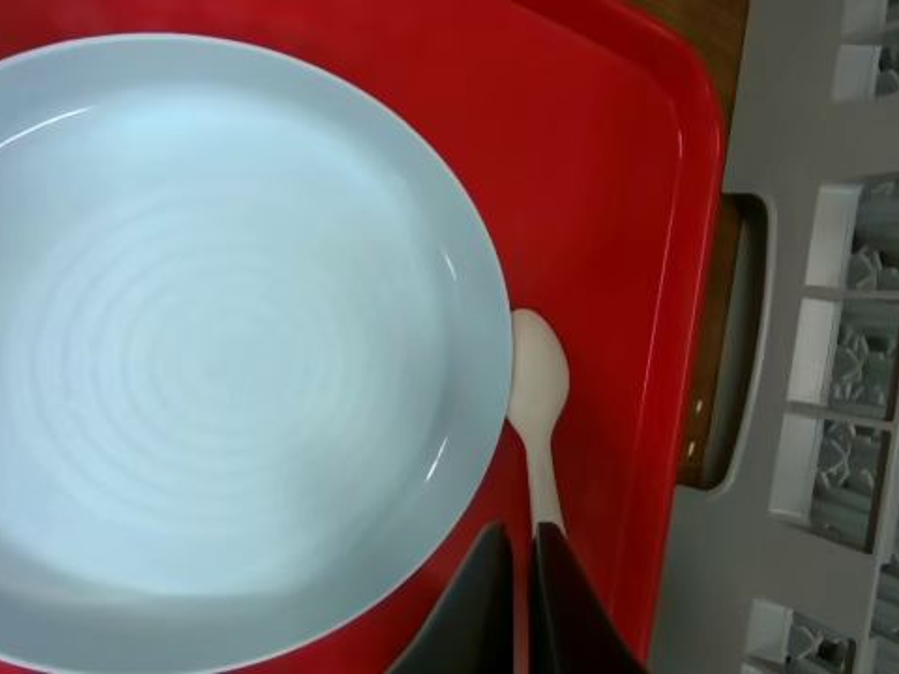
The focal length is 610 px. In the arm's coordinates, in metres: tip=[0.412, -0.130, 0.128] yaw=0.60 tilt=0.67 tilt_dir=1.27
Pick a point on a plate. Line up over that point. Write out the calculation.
Plate: at (220, 306)
Spot straight below the gripper: (320, 414)
Offset right in the picture ≈ -0.030 m
Offset up in the picture ≈ 0.038 m
Picture right, in the arm's axes = (cos(yaw), sin(yaw)) = (cos(0.60), sin(0.60)) = (0.825, 0.565)
Picture up, in the arm's axes = (-sin(yaw), cos(yaw)) = (-0.565, 0.825)
Move = offset right × picture right + offset up × picture up = -0.030 × (0.825, 0.565) + 0.038 × (-0.565, 0.825) = (-0.046, 0.014) m
Goal = tip + move = (0.412, -0.130) + (-0.046, 0.014) = (0.366, -0.116) m
Length of the move = √((-0.046)² + 0.014²) = 0.048 m
Already lined up (within 0.02 m)? 0.048 ≥ 0.02, so no
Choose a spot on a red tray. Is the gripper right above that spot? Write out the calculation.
Red tray: at (553, 92)
Spot straight below the gripper: (320, 414)
Offset right in the picture ≈ 0.096 m
Offset up in the picture ≈ 0.126 m
Picture right, in the arm's axes = (cos(yaw), sin(yaw)) = (cos(0.60), sin(0.60)) = (0.825, 0.565)
Picture up, in the arm's axes = (-sin(yaw), cos(yaw)) = (-0.565, 0.825)
Move = offset right × picture right + offset up × picture up = 0.096 × (0.825, 0.565) + 0.126 × (-0.565, 0.825) = (0.008, 0.158) m
Goal = tip + move = (0.412, -0.130) + (0.008, 0.158) = (0.420, 0.028) m
Length of the move = √(0.008² + 0.158²) = 0.158 m
Lined up (within 0.02 m)? 0.158 ≥ 0.02, so no
